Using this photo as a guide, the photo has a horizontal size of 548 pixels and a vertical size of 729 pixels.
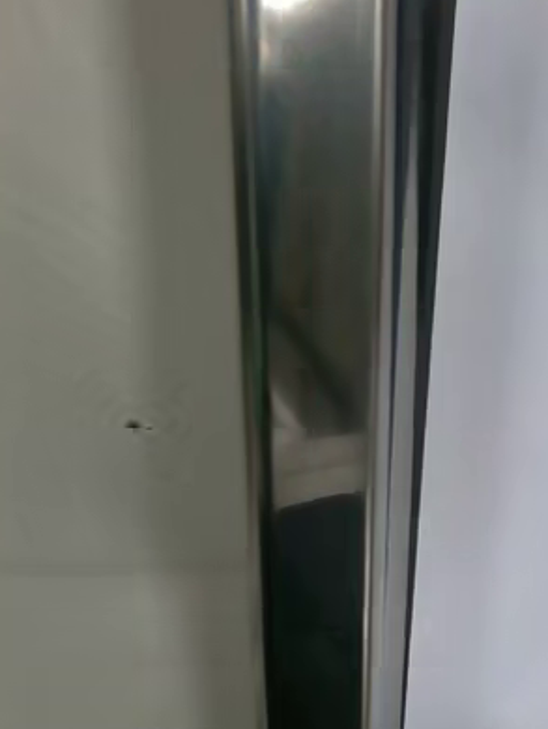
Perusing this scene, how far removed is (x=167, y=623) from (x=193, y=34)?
8.7cm

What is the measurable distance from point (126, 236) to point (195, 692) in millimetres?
77

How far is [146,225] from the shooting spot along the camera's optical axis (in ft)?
0.333

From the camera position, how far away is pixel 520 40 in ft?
0.317

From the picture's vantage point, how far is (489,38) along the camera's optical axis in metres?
0.096

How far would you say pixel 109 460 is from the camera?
0.364 feet

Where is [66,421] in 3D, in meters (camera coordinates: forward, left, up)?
(0.109, 0.030, -0.008)

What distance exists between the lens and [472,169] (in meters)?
0.101

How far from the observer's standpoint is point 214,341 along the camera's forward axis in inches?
4.19

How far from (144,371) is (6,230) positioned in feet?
0.084

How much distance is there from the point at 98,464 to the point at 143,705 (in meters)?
0.046

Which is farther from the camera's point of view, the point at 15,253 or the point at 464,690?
the point at 464,690

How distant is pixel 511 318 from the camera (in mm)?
107

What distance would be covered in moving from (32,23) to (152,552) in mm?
74

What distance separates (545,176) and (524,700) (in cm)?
9.2

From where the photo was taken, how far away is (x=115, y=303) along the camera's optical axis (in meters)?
0.104

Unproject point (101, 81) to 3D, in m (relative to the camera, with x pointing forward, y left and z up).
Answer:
(0.096, 0.021, 0.035)

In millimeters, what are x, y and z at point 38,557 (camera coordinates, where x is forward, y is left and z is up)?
(115, 37, -30)

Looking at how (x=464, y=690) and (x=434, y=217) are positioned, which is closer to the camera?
(x=434, y=217)

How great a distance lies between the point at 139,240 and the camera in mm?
102
